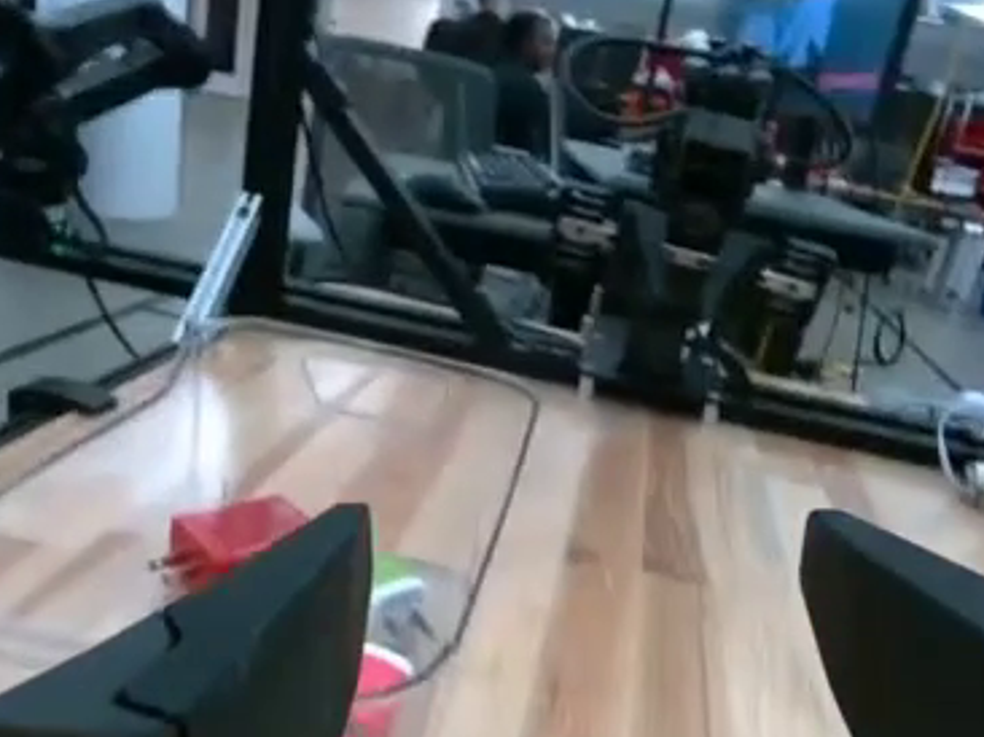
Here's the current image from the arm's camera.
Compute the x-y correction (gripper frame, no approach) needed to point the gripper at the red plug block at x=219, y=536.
Left 5.6 inches, then down 5.5 inches.

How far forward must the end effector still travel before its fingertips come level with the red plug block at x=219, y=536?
9.7 inches.

